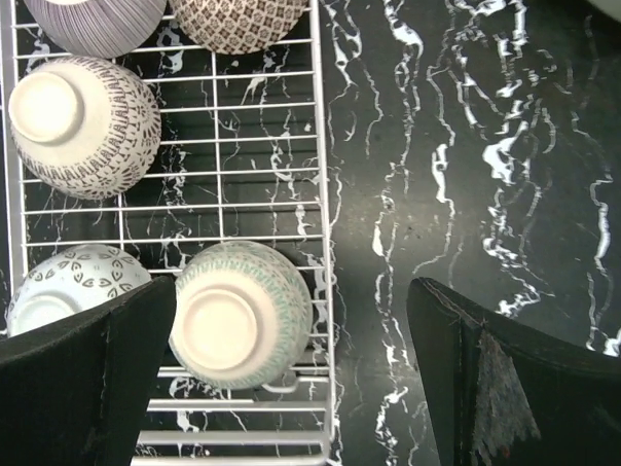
Input: Work out whether the surface at [416, 87] or the surface at [75, 253] is the more distant one. Format: JSON
Output: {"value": "surface at [416, 87]"}
Input: Could you estimate how far the surface at [519, 212] is from the camera in cm? Format: JSON
Output: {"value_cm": 35.6}
Input: If I'm looking through this camera, how far away is the surface at [609, 129] in cm? Format: JSON
Output: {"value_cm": 35.3}
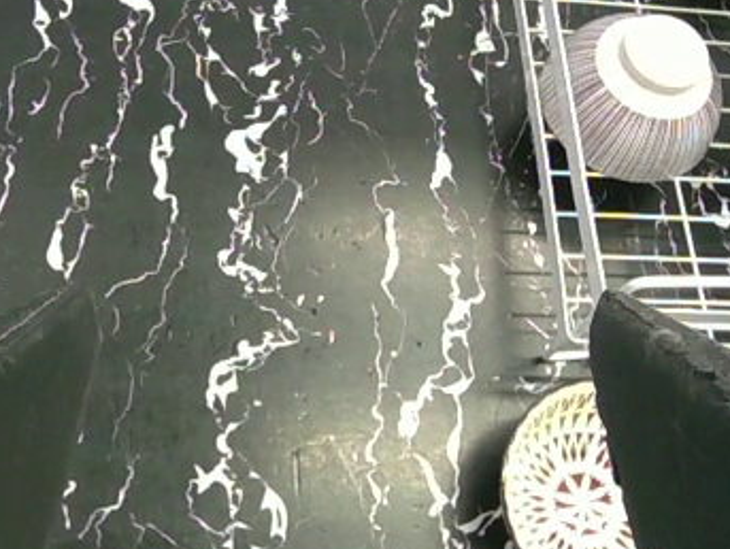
Input: Could you estimate how far the surface at [305, 543] is from the camera in cm? Format: JSON
Output: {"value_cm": 44.8}
Input: If I'm looking through this camera, how far away is the surface at [252, 330] in cm? Format: JSON
Output: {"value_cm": 48.4}
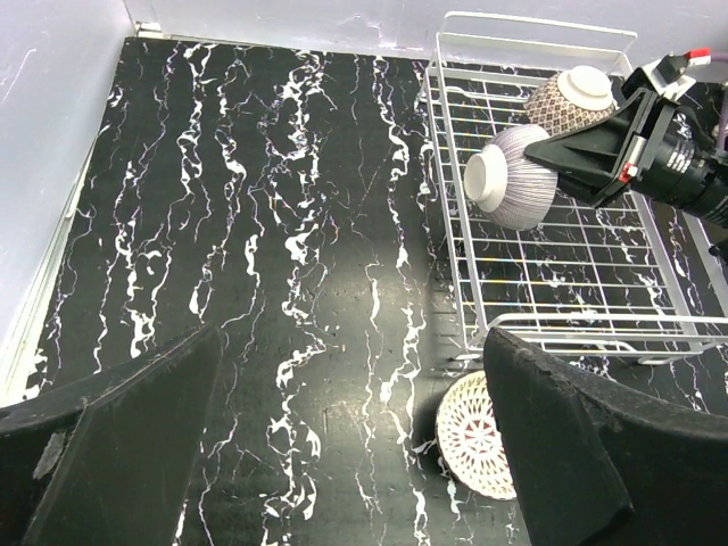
Input: Could you estimate how far the surface at [90, 222] is from the camera in cm? Format: JSON
Output: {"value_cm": 50.9}
Input: If I'm looking through this camera, how far away is the surface at [138, 427] in cm? Format: JSON
Output: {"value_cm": 8.8}
